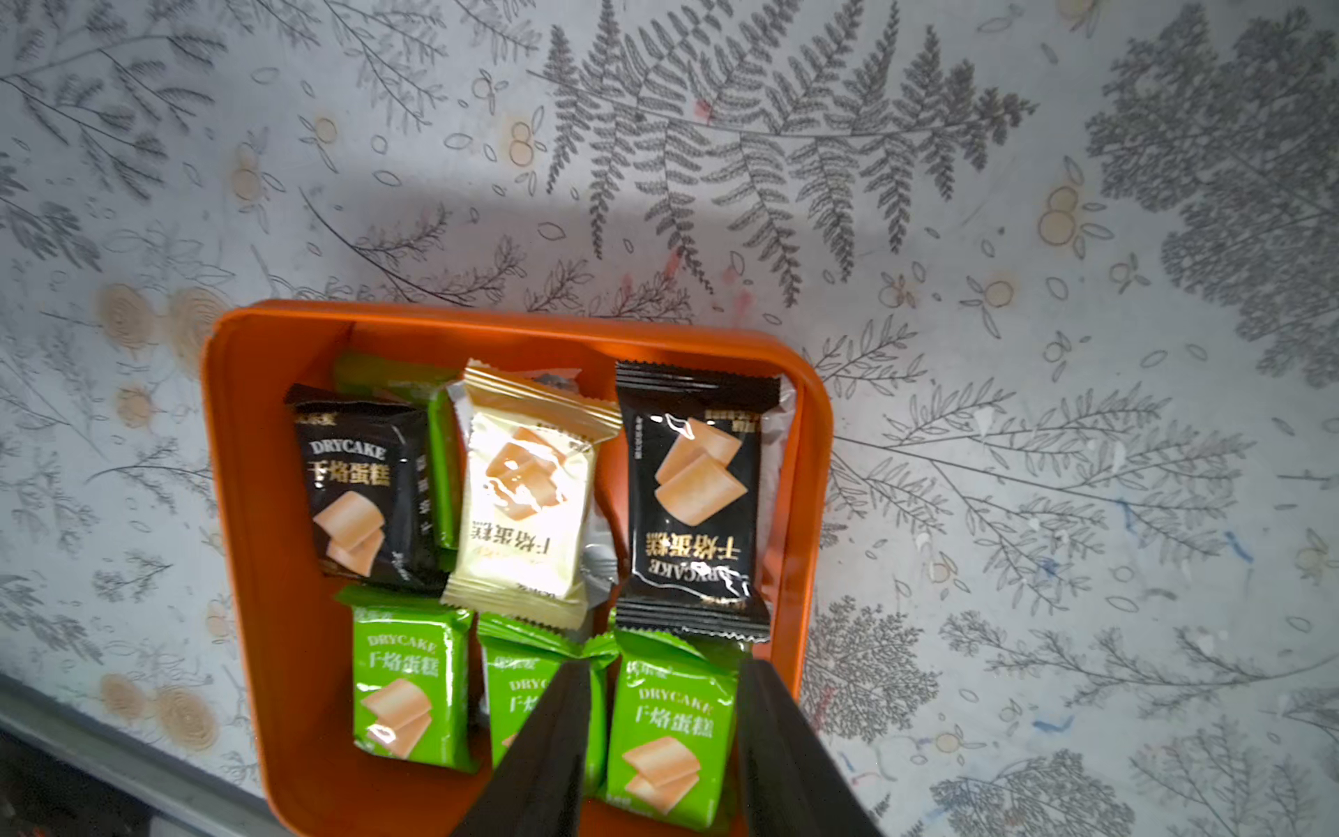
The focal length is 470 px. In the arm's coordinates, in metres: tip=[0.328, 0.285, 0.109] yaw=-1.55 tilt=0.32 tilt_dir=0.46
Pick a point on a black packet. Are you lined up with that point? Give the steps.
Black packet: at (690, 411)
Going straight down, the gripper lands at: (691, 551)
Error right in the image ~ -0.001 m
Error up in the image ~ 0.043 m
Image right, in the arm's axes = (cos(yaw), sin(yaw)) = (cos(-1.55), sin(-1.55)) = (0.021, -1.000)
Image up, in the arm's axes = (-sin(yaw), cos(yaw)) = (1.000, 0.021)
Move = error right * image right + error up * image up = -0.001 * (0.021, -1.000) + 0.043 * (1.000, 0.021) = (0.043, 0.002) m
Target = tip + move = (0.328, 0.285) + (0.043, 0.002) = (0.371, 0.287) m
Distance to move = sqrt(0.043**2 + 0.002**2) = 0.043 m
Lined up (within 0.02 m)? 0.043 >= 0.02, so no
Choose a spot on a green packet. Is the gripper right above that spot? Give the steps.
Green packet: at (411, 635)
Going straight down, the gripper lands at: (691, 551)
Error right in the image ~ -0.105 m
Error up in the image ~ -0.040 m
Image right, in the arm's axes = (cos(yaw), sin(yaw)) = (cos(-1.55), sin(-1.55)) = (0.021, -1.000)
Image up, in the arm's axes = (-sin(yaw), cos(yaw)) = (1.000, 0.021)
Move = error right * image right + error up * image up = -0.105 * (0.021, -1.000) + (-0.040) * (1.000, 0.021) = (-0.042, 0.104) m
Target = tip + move = (0.328, 0.285) + (-0.042, 0.104) = (0.286, 0.389) m
Distance to move = sqrt((-0.042)**2 + 0.104**2) = 0.112 m
Lined up (within 0.02 m)? 0.112 >= 0.02, so no
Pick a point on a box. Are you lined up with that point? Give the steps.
Box: at (388, 803)
Going straight down, the gripper lands at: (691, 551)
Error right in the image ~ -0.114 m
Error up in the image ~ -0.102 m
Image right, in the arm's axes = (cos(yaw), sin(yaw)) = (cos(-1.55), sin(-1.55)) = (0.021, -1.000)
Image up, in the arm's axes = (-sin(yaw), cos(yaw)) = (1.000, 0.021)
Move = error right * image right + error up * image up = -0.114 * (0.021, -1.000) + (-0.102) * (1.000, 0.021) = (-0.104, 0.112) m
Target = tip + move = (0.328, 0.285) + (-0.104, 0.112) = (0.224, 0.397) m
Distance to move = sqrt((-0.104)**2 + 0.112**2) = 0.153 m
Lined up (within 0.02 m)? 0.153 >= 0.02, so no
